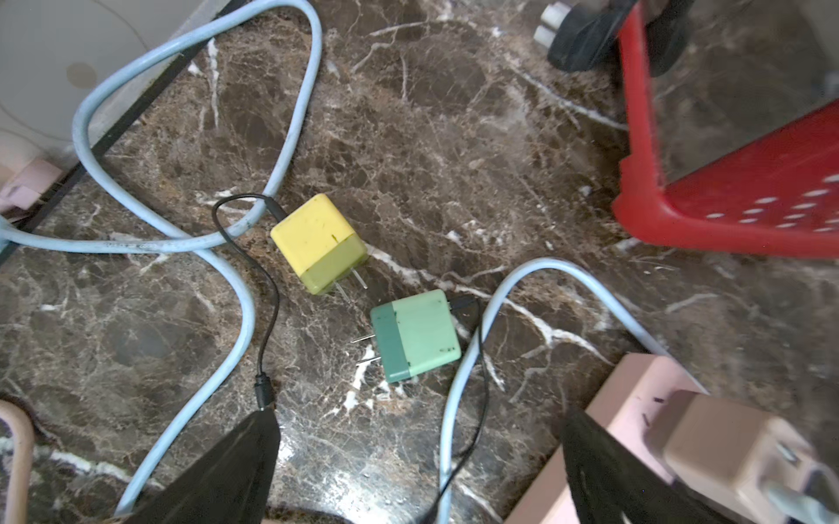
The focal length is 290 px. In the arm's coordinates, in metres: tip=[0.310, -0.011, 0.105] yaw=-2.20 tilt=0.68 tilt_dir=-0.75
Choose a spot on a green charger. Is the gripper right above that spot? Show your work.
Green charger: at (415, 335)
Where the gripper would land: (404, 385)
Offset right in the picture ≈ 0.006 m
Offset up in the picture ≈ 0.026 m
Picture right, in the arm's axes = (cos(yaw), sin(yaw)) = (cos(-2.20), sin(-2.20)) = (-0.589, -0.808)
Picture up, in the arm's axes = (-sin(yaw), cos(yaw)) = (0.808, -0.589)
Move = offset right × picture right + offset up × picture up = 0.006 × (-0.589, -0.808) + 0.026 × (0.808, -0.589) = (0.017, -0.020) m
Target = tip + move = (0.310, -0.011) + (0.017, -0.020) = (0.327, -0.031) m
Distance to move = √(0.017² + (-0.020)²) = 0.026 m
Lined up (within 0.02 m)? 0.026 ≥ 0.02, so no
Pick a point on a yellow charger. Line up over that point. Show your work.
Yellow charger: at (318, 243)
Where the gripper would land: (404, 385)
Offset right in the picture ≈ -0.052 m
Offset up in the picture ≈ 0.076 m
Picture right, in the arm's axes = (cos(yaw), sin(yaw)) = (cos(-2.20), sin(-2.20)) = (-0.589, -0.808)
Picture up, in the arm's axes = (-sin(yaw), cos(yaw)) = (0.808, -0.589)
Move = offset right × picture right + offset up × picture up = -0.052 × (-0.589, -0.808) + 0.076 × (0.808, -0.589) = (0.092, -0.003) m
Target = tip + move = (0.310, -0.011) + (0.092, -0.003) = (0.402, -0.014) m
Distance to move = √(0.092² + (-0.003)²) = 0.092 m
Lined up before moving (within 0.02 m)? 0.092 ≥ 0.02, so no
